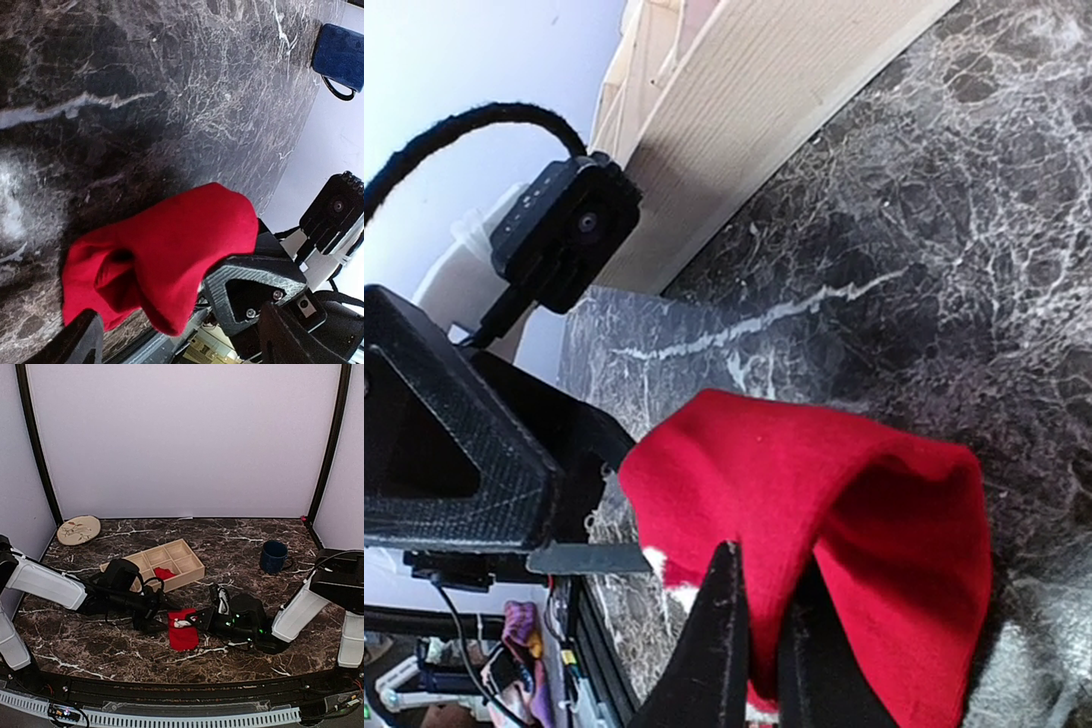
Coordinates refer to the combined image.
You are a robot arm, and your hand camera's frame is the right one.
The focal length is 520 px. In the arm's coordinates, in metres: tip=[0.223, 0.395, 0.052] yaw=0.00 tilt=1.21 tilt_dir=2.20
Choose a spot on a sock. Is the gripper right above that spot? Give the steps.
Sock: at (863, 500)
Going straight down, the gripper lands at: (895, 538)
Gap right in the picture ≈ -0.004 m
Gap up in the picture ≈ 0.007 m
Picture right, in the arm's axes = (cos(yaw), sin(yaw)) = (cos(0.00), sin(0.00)) = (1.000, 0.000)
Picture up, in the arm's axes = (-sin(yaw), cos(yaw)) = (0.000, 1.000)
Move = gap right × picture right + gap up × picture up = -0.004 × (1.000, 0.000) + 0.007 × (0.000, 1.000) = (-0.004, 0.007) m
Goal = tip + move = (0.223, 0.395) + (-0.004, 0.007) = (0.219, 0.402) m
Length of the move = √((-0.004)² + 0.007²) = 0.008 m
Lined up (within 0.02 m)? 0.008 < 0.02, so yes
